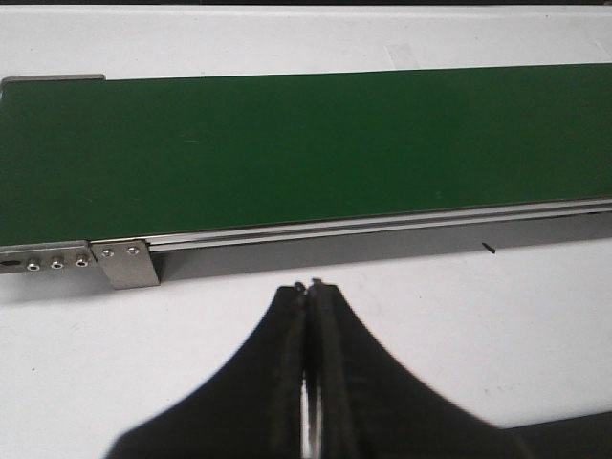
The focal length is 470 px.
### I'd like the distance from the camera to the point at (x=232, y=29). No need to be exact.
54 cm

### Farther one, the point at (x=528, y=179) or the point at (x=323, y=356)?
The point at (x=528, y=179)

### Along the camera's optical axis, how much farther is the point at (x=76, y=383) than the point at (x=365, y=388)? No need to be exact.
25 cm

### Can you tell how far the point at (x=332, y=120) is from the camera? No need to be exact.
38 cm

